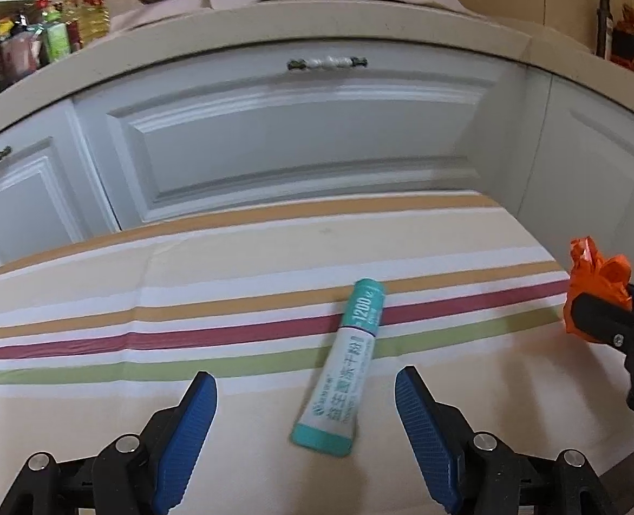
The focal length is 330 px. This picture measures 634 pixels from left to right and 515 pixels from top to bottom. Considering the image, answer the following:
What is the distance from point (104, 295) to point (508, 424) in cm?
24.7

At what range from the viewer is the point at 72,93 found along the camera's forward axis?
354 mm

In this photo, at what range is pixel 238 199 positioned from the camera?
0.563 meters

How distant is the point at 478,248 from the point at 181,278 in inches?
7.91

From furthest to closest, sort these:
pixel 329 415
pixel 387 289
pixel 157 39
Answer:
pixel 157 39
pixel 387 289
pixel 329 415

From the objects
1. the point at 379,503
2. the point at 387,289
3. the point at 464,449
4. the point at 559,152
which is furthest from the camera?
the point at 559,152

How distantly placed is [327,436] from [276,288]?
3.64 inches

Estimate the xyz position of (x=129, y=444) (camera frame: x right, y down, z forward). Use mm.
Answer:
(-48, 47, 65)

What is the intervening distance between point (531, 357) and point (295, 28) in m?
0.468

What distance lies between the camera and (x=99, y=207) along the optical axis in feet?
1.585

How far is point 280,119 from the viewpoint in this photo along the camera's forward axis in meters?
0.488

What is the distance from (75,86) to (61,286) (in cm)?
34.9

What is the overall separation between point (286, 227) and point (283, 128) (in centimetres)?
32.1

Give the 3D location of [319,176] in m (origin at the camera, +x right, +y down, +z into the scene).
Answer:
(0.004, -0.142, 0.570)

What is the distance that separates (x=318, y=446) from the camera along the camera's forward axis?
0.117 metres

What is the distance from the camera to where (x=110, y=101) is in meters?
0.390

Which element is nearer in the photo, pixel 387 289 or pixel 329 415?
pixel 329 415

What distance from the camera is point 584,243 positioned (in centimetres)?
13.9

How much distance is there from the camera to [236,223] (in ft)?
0.801

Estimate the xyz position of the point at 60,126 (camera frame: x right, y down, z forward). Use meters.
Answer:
(-0.392, -0.218, 0.373)

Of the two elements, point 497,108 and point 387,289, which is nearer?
point 387,289

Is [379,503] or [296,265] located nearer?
[379,503]

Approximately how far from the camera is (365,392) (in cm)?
13.7
